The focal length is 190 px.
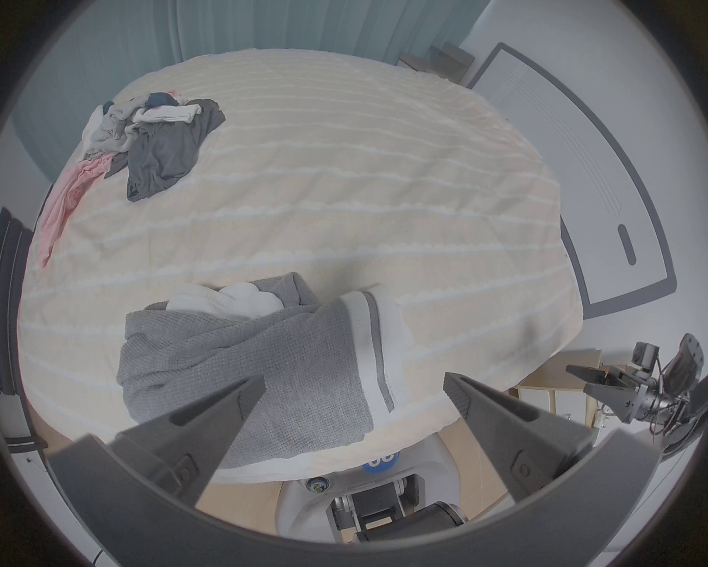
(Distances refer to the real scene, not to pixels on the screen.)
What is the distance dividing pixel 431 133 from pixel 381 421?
66.7 cm

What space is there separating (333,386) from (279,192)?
277mm

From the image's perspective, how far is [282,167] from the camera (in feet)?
0.93

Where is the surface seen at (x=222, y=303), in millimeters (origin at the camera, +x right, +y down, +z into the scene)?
(-162, 25, 210)

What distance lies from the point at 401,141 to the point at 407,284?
0.35m

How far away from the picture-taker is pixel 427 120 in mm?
461

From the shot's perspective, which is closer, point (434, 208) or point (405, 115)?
point (434, 208)

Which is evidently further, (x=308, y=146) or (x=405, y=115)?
(x=405, y=115)

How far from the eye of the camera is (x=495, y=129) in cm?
45.6

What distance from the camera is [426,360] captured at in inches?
10.08

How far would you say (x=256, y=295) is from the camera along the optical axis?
0.731 feet

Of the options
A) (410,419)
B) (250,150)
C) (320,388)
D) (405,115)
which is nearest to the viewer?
(320,388)

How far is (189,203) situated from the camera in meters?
0.23

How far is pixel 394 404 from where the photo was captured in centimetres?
21.2

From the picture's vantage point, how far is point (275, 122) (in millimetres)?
317

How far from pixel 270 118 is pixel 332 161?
7.90 inches

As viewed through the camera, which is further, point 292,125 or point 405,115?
point 405,115

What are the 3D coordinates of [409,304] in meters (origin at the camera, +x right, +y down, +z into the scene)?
(0.085, 0.031, 0.273)

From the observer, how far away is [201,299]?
203mm

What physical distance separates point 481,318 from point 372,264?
225 millimetres

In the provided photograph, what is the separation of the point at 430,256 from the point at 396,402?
228 millimetres

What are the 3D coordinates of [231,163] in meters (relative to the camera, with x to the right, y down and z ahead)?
(-0.210, -0.207, 0.264)

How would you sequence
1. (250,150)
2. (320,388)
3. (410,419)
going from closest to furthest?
1. (320,388)
2. (410,419)
3. (250,150)
